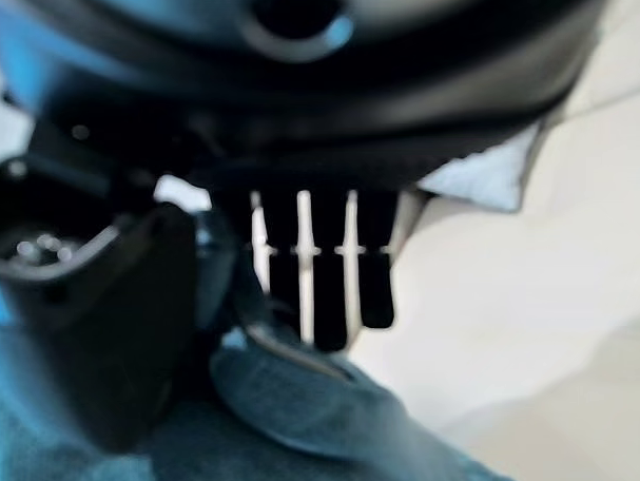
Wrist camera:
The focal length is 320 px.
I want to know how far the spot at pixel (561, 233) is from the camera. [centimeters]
Somewhere near 38.6 centimeters.
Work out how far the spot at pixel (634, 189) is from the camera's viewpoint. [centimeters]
34.4 centimeters or so.
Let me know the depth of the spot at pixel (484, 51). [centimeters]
4.4 centimeters.
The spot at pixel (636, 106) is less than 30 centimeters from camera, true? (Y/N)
N.
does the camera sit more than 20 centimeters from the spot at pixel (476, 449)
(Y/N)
Y.
